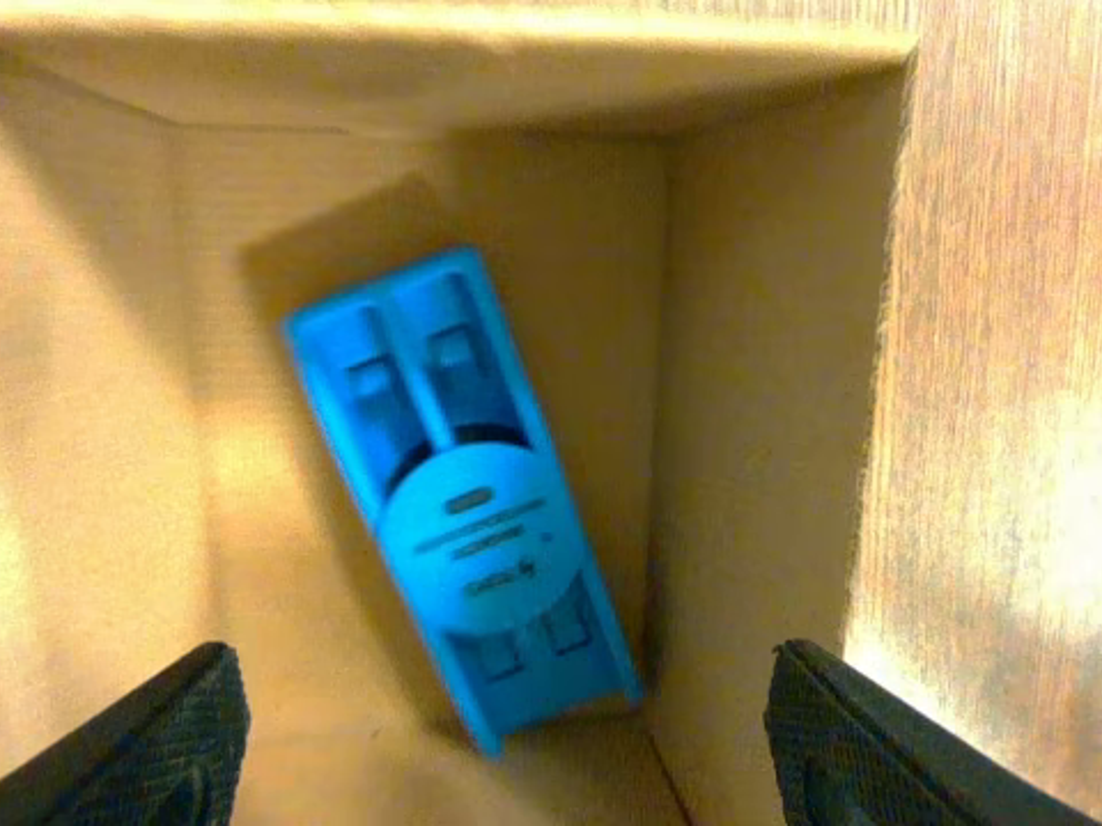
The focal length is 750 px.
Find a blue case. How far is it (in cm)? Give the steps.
Position in the image: (414, 379)
Endpoints: (377, 540), (558, 469)
Size in pixels = sqrt((558 - 377)^2 + (540 - 469)^2) = 194 px
Real size ≈ 5.0 cm
Distance from the camera = focal length * real size / size in pixels = 750 * 5.0 / 194 = 19.3 cm
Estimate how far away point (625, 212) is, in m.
0.205
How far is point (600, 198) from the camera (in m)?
0.204
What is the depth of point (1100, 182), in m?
0.225
